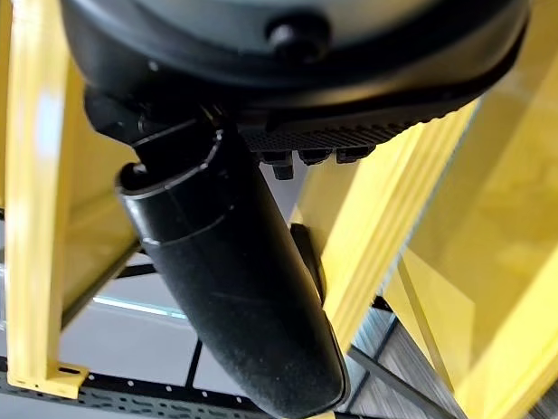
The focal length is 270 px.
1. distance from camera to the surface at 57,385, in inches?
15.6 inches, roughly.
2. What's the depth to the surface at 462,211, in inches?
Close to 26.0 inches.
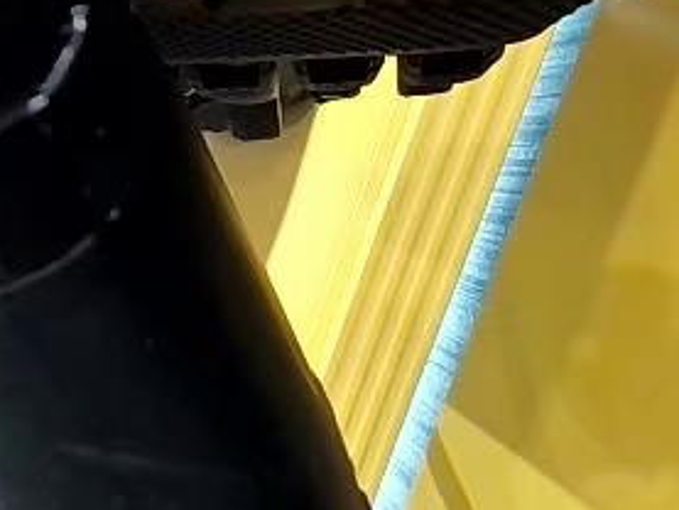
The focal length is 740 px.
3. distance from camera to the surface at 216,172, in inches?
2.5 inches, roughly.
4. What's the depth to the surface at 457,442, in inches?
Close to 32.5 inches.
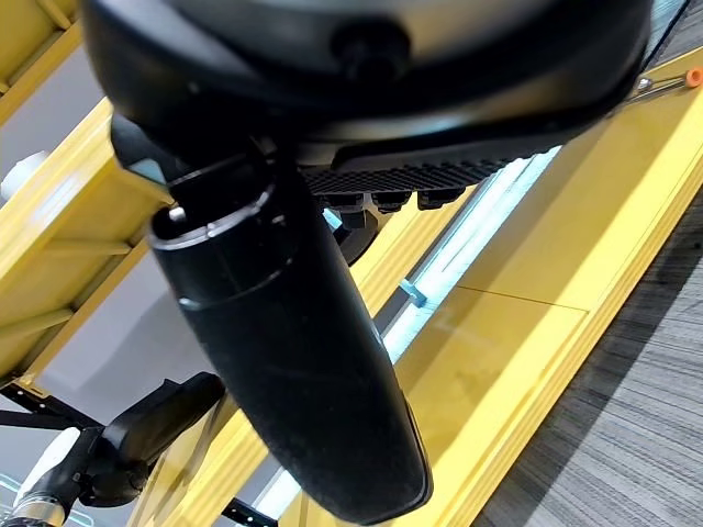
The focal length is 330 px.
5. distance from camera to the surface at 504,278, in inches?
32.8 inches, roughly.
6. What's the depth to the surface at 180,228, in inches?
Close to 2.3 inches.
